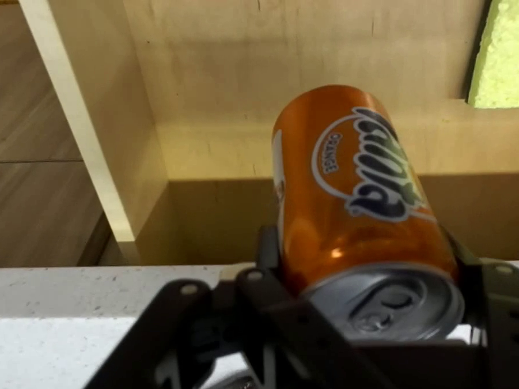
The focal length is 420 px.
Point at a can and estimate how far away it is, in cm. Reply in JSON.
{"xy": [366, 251], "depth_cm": 12.4}
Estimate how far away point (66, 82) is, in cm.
20.9
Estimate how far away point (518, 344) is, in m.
0.084
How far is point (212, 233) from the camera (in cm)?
39.4
